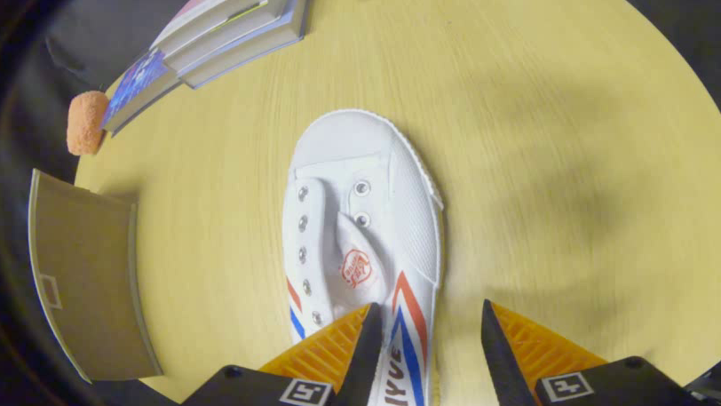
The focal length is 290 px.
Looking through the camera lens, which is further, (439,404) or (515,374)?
(439,404)

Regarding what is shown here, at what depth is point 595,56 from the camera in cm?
16.3

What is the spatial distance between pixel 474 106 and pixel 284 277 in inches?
8.21

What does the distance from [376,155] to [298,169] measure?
0.055 metres

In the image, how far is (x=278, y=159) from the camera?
0.789 feet

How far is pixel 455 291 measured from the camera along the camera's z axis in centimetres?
17.6

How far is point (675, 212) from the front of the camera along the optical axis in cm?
12.0

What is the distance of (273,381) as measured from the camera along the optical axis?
7.5cm

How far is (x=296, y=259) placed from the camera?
0.560 feet

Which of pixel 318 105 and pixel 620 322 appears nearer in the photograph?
pixel 620 322

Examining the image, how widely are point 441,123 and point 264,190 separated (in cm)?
15.6

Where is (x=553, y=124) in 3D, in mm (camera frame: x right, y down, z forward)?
(135, -67, 169)

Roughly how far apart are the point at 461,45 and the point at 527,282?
228 mm

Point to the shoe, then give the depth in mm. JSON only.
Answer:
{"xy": [366, 252], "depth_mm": 159}

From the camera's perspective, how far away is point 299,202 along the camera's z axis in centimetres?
18.0

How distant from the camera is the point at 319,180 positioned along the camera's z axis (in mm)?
177

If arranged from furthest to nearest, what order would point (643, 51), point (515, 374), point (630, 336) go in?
1. point (643, 51)
2. point (630, 336)
3. point (515, 374)

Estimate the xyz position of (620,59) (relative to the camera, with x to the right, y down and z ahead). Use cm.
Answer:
(22.5, -15.8, 15.3)
